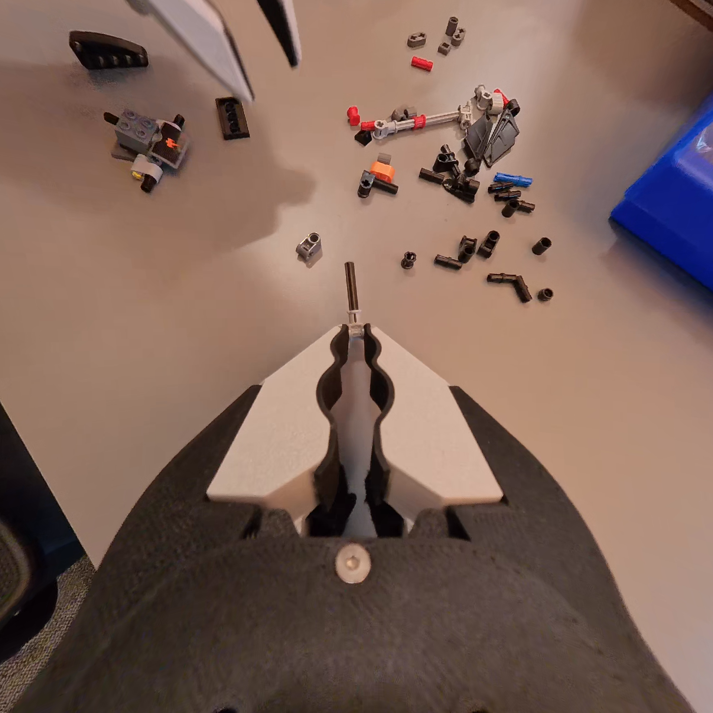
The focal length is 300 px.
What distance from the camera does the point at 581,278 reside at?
0.19 meters

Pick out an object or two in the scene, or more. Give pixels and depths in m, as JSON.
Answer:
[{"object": "blue box", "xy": [671, 193], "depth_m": 0.156}, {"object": "small grey connector", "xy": [309, 246], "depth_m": 0.171}, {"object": "blue pin", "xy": [513, 178], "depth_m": 0.196}, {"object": "thin black axle", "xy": [351, 285], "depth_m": 0.148}, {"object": "black grille tile", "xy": [232, 117], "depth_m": 0.194}]

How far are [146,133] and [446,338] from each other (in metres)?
0.20

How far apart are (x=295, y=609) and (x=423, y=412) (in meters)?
0.05

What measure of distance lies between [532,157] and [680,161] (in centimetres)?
8.5

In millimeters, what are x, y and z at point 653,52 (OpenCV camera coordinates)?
(248, -254, 250)

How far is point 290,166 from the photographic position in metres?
0.19

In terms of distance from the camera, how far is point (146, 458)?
0.14 metres

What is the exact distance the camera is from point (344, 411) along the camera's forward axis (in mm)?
154

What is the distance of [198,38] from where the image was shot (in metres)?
0.12

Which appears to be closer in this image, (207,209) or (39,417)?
(39,417)

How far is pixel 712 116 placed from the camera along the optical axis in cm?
13.3

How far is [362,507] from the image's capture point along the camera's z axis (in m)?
0.14

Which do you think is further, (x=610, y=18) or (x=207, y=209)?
(x=610, y=18)

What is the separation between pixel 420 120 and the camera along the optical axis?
0.659 ft

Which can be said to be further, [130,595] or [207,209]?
[207,209]

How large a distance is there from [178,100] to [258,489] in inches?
10.02

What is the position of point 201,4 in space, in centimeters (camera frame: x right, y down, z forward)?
(-6.0, -13.7, 11.6)
